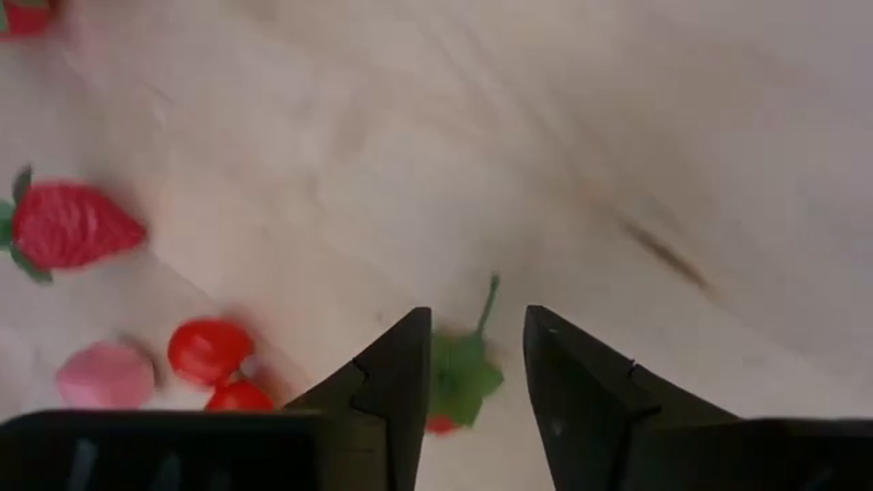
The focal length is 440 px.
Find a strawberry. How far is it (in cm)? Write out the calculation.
Pixel: (64, 227)
Opposite edges: (29, 271), (95, 190)
Size in pixels = sqrt((95 - 29)^2 + (271 - 190)^2) = 104 px
Actual size: about 3.5 cm
Depth = focal length * actual size / size in pixels = 440 * 3.5 / 104 = 14.8 cm
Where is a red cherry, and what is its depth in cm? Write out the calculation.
Pixel: (210, 343)
Opposite edges: (181, 377), (231, 323)
Size in pixels = sqrt((231 - 181)^2 + (377 - 323)^2) = 74 px
Actual size: about 2.4 cm
Depth = focal length * actual size / size in pixels = 440 * 2.4 / 74 = 14.3 cm
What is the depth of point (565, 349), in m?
0.079
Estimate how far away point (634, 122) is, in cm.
9.8
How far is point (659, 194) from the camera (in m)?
0.100
